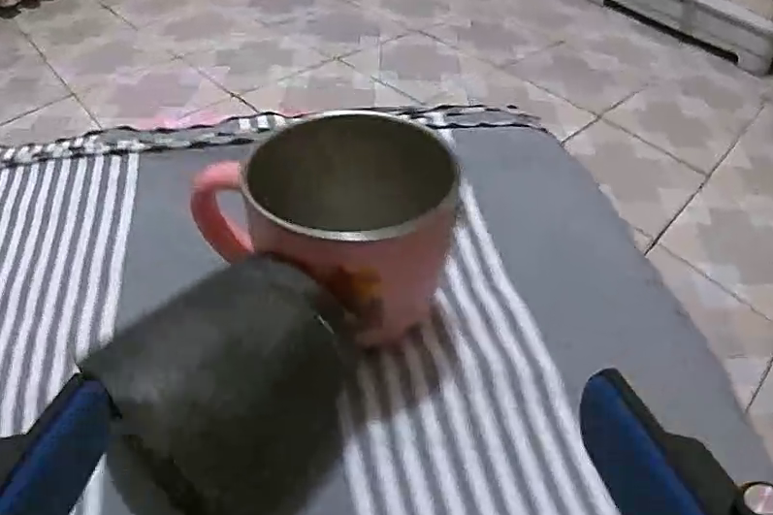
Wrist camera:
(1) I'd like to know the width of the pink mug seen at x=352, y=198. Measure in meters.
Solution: around 0.082 meters
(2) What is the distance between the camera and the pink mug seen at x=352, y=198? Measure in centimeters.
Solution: around 24.1 centimeters
